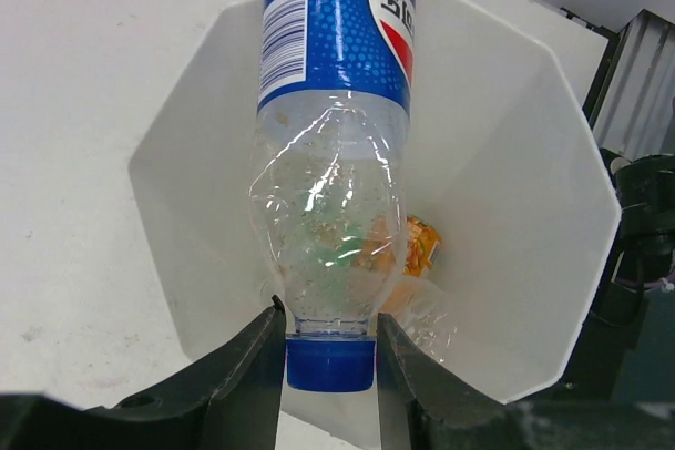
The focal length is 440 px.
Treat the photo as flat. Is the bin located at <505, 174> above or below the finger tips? Above.
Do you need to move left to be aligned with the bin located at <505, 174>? No.
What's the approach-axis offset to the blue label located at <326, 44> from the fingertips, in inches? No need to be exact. 2 inches.
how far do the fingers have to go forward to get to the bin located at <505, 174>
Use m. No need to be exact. 0.14 meters.
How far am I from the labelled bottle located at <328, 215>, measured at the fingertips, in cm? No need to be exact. 4 centimeters.
